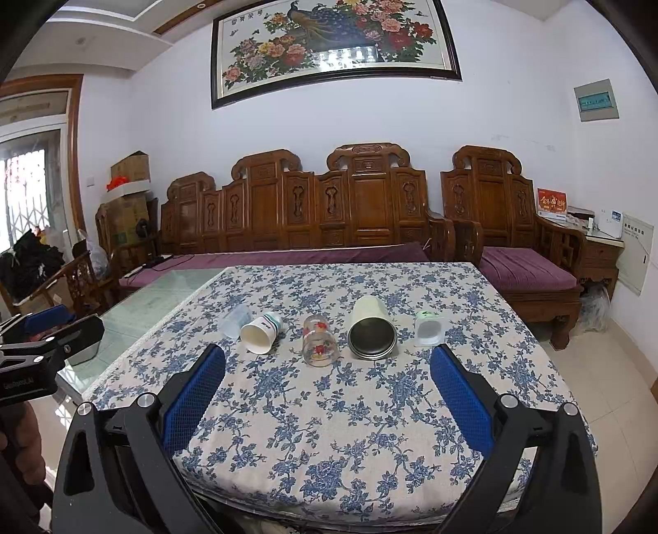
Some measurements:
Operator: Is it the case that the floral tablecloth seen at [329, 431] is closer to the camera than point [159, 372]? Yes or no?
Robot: Yes.
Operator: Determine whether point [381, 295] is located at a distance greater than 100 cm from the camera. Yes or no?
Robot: No.
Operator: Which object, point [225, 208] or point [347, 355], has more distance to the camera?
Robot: Point [225, 208].
